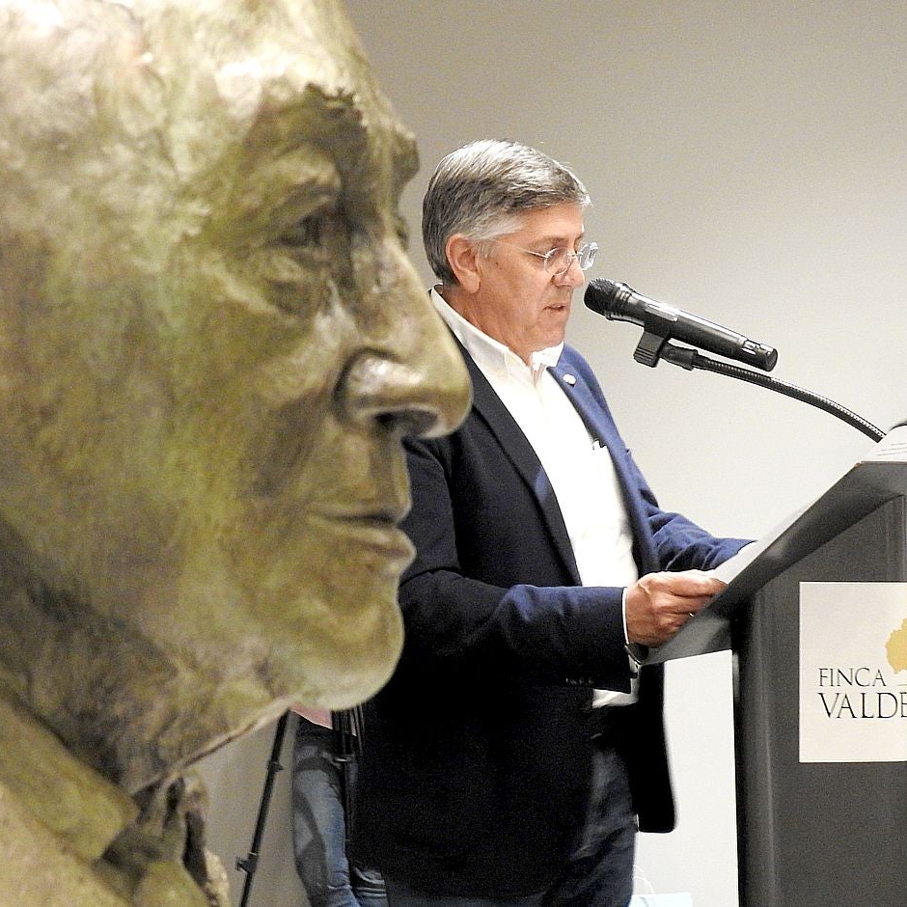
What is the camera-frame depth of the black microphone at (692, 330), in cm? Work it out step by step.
Edge pixels: (585, 291), (771, 371)
True span parallel to the image plane ≈ 25.3 cm
Apparent span = √((771 - 585)² + (371 - 291)²) = 202 px
Focal length ≈ 1490 px
Depth = focal length × true span / apparent span = 1490 × 25.3 / 202 = 186.6 cm
